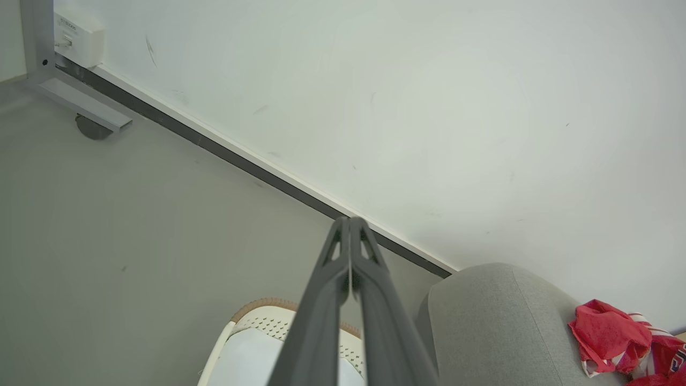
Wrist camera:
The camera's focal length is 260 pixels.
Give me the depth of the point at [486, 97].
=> 0.577 m
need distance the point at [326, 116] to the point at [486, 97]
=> 0.367 m
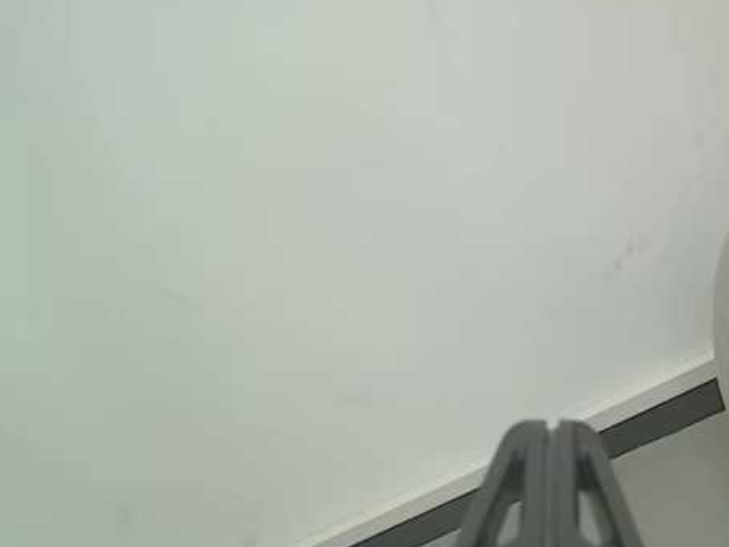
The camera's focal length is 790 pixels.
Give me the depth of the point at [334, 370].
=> 0.768 m
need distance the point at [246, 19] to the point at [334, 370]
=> 0.307 m
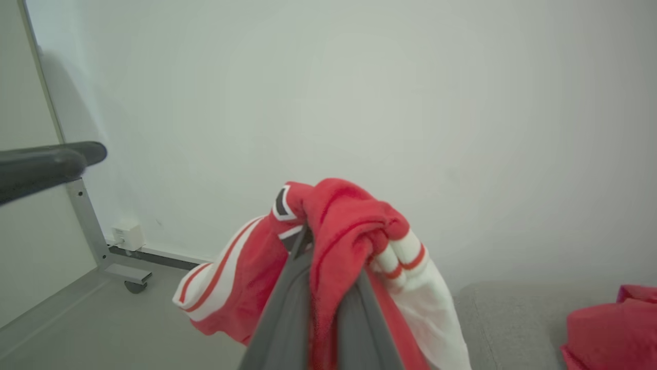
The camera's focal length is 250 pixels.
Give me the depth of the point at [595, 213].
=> 0.518 m
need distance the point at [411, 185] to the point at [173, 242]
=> 0.829 m
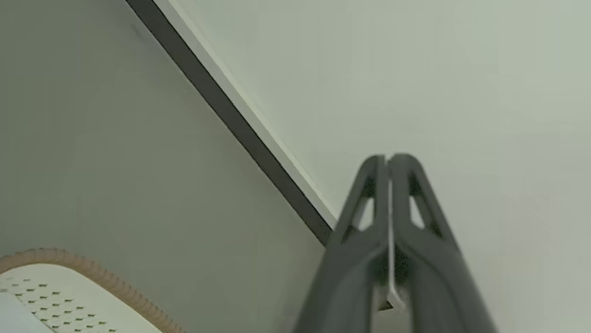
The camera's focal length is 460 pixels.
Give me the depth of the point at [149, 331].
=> 0.453 m
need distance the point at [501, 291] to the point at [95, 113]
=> 0.794 m
